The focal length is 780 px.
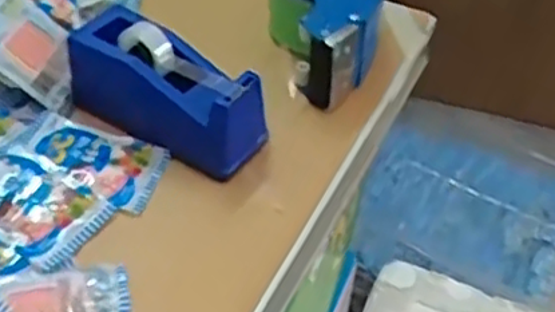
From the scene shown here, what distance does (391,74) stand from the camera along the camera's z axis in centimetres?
68.9

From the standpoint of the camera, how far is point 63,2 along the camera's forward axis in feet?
2.141

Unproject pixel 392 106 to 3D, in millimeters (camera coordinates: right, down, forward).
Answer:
(102, -44, 687)

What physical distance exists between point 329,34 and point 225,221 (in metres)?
0.163

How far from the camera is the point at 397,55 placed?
697mm

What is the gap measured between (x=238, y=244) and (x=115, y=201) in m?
0.092

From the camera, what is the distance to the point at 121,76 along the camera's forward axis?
1.875 ft

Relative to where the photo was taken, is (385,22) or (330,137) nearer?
(330,137)

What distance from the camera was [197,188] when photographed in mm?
567

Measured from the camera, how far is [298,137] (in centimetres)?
60.4

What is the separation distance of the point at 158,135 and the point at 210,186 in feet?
0.185

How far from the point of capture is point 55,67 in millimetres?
597

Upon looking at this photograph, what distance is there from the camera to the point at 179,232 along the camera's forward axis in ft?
1.775

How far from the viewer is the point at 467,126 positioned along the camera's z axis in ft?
4.677

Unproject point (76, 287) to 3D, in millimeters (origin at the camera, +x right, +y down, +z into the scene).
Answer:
(-126, 82, 494)

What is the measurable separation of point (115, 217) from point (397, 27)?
32.6cm

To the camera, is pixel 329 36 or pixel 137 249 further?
pixel 329 36

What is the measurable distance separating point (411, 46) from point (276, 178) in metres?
0.214

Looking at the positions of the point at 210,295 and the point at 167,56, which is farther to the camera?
the point at 167,56

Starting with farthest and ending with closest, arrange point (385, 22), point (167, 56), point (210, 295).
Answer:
point (385, 22) → point (167, 56) → point (210, 295)

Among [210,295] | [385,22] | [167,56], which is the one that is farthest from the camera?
[385,22]

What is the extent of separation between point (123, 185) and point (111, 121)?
0.069 meters

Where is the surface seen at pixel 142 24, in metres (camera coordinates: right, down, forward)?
(-0.100, -0.097, 0.575)
